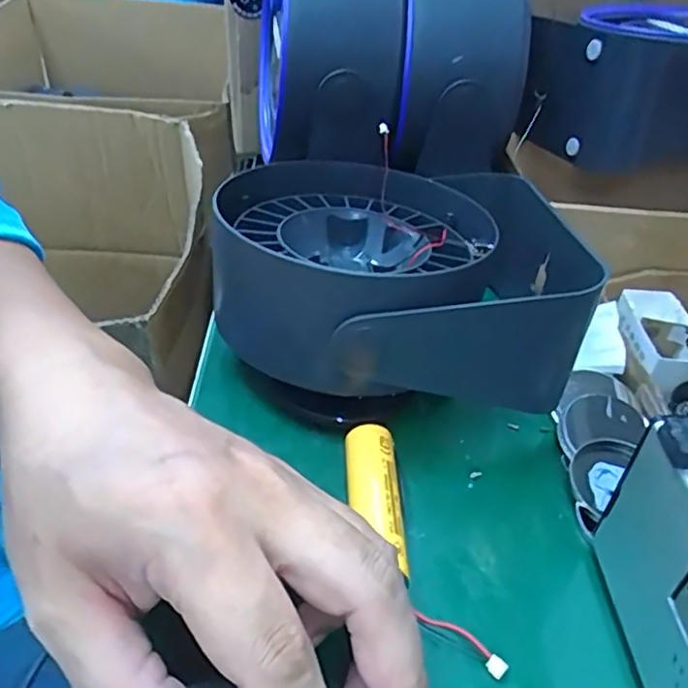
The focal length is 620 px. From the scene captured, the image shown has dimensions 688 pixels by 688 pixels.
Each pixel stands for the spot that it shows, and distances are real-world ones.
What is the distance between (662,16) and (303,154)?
280 millimetres

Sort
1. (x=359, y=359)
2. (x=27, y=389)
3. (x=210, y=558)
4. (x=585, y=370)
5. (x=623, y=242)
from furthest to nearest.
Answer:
(x=623, y=242) > (x=585, y=370) > (x=359, y=359) > (x=27, y=389) > (x=210, y=558)

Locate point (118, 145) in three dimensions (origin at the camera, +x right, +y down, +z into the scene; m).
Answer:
(-0.297, -0.262, 0.835)

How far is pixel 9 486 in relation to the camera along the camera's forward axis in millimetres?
201

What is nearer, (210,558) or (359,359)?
(210,558)

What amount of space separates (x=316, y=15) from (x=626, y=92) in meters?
0.213

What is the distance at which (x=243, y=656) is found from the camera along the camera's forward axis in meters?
0.160

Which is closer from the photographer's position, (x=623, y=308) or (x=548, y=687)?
(x=548, y=687)

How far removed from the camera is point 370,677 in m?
0.178

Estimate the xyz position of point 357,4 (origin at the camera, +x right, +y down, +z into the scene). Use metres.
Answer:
(0.008, -0.196, 0.361)

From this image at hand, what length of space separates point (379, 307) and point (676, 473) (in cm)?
12.7

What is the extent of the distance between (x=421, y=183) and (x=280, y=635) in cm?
27.3

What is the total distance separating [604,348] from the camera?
1.135ft

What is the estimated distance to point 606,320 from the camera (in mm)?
355

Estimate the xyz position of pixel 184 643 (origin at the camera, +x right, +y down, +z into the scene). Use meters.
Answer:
(-0.051, 0.096, 0.201)

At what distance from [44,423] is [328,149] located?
230 millimetres

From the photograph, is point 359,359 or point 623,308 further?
point 623,308

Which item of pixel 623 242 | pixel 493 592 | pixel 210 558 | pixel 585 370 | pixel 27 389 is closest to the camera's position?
pixel 210 558

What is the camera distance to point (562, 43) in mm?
380

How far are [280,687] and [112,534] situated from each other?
0.061m

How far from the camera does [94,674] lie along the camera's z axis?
179 mm

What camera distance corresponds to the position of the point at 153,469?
18.1 centimetres

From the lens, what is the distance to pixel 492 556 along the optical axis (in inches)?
10.42
